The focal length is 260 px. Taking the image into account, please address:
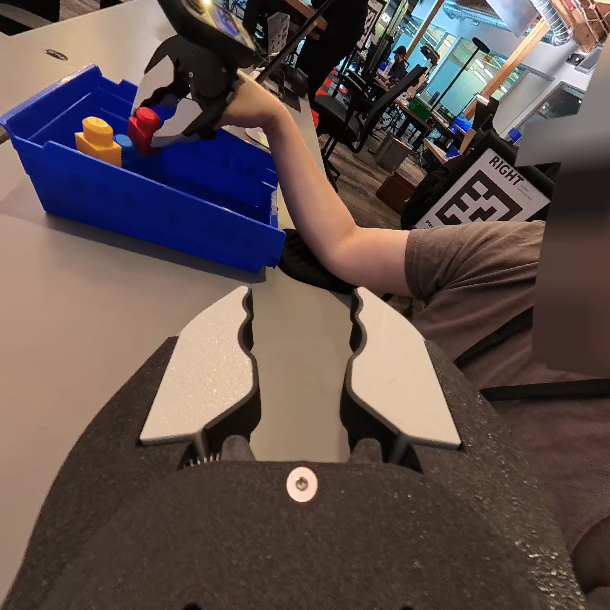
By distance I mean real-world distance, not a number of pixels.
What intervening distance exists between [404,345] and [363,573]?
0.063 meters

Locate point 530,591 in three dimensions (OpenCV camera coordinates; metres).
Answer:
(0.034, 0.043, 0.038)

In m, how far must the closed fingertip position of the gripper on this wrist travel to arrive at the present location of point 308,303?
0.295

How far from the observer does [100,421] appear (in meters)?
0.064

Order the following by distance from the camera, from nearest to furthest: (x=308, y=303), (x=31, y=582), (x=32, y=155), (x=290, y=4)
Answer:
(x=31, y=582), (x=32, y=155), (x=308, y=303), (x=290, y=4)

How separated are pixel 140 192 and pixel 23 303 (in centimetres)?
15.6

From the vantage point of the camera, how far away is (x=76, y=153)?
24.7 centimetres

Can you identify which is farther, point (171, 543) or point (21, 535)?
point (21, 535)

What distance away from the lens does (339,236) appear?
449 mm

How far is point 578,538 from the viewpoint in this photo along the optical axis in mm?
211

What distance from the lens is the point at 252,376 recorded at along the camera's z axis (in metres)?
0.076

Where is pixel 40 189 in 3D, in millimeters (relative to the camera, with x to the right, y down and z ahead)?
(-288, -126, 279)

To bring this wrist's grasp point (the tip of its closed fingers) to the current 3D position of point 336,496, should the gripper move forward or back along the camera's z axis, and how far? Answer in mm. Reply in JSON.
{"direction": "back", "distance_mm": 97}

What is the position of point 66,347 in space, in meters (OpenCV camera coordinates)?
(-0.225, 0.040, 0.241)

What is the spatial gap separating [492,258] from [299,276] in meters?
0.284

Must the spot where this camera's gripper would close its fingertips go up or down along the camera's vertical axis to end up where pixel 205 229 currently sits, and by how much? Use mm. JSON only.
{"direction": "up", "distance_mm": 91}

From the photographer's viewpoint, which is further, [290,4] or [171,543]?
[290,4]

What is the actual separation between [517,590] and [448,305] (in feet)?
1.285

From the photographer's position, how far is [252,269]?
407 mm

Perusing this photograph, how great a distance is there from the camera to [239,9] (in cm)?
252.5

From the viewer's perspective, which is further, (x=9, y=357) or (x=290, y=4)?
(x=290, y=4)

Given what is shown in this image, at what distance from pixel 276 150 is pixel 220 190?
0.148 m

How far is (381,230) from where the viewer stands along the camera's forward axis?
44.8 centimetres

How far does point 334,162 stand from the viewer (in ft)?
9.996

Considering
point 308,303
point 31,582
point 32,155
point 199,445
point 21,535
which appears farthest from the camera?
point 308,303

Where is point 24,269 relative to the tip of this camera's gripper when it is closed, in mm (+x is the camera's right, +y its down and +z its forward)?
(-284, -28, 116)

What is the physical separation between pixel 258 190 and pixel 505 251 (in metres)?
0.422
